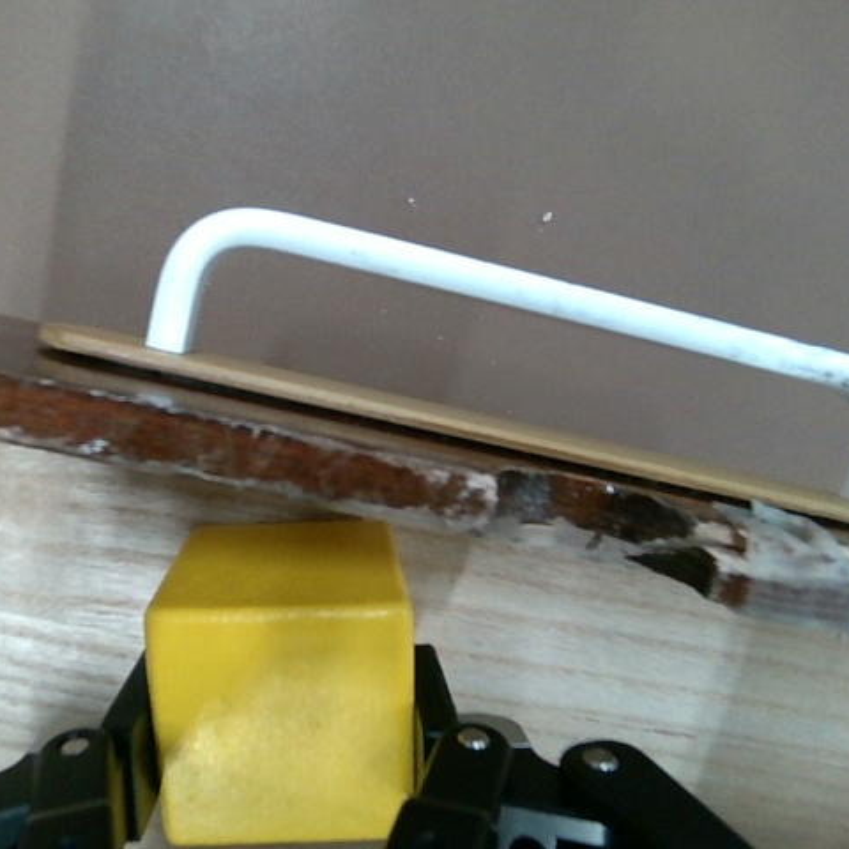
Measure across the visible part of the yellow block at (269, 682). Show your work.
True size ~ 5.0 cm
Edge pixels: (148, 687), (415, 678)
Apparent size = sqrt((415 - 148)**2 + (687 - 678)**2) = 267 px
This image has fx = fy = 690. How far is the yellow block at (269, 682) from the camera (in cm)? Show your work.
Depth = focal length * true size / apparent size = 690 * 5.0 / 267 = 12.9 cm
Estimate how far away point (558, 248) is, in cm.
27.3
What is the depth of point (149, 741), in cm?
13.1
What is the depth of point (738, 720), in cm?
18.9
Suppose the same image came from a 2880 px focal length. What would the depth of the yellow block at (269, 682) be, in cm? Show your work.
Depth = focal length * true size / apparent size = 2880 * 5.0 / 267 = 53.9 cm
